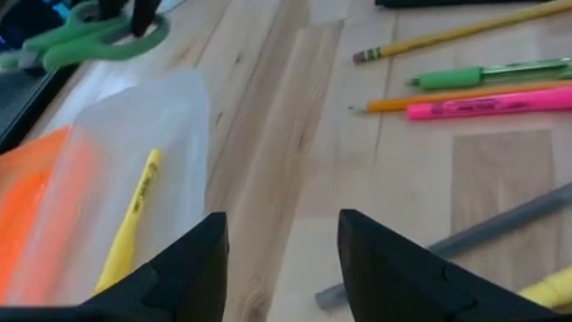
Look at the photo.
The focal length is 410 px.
Q: In this picture, how far from the camera is the grey pen at [475, 236], in inches?
A: The grey pen at [475, 236] sits about 8.0 in away.
Q: which one is more distant the case at [105, 201] or the spot at [280, 259]
A: Probably the case at [105, 201].
Q: Which is closer: the spot at [152, 288], the spot at [131, 243]?
A: the spot at [152, 288]
Q: In three-dimensional space, how far apart are the grey pen at [475, 236] and the case at [105, 201], in inches?
A: About 10.6 in.
Q: What margin of depth does the spot at [407, 41] have over the spot at [96, 43], in inches?
A: Close to 2.2 in.
Q: Where along the depth axis is the spot at [429, 37], counting from the camera, in inches?
A: About 11.9 in from the camera.
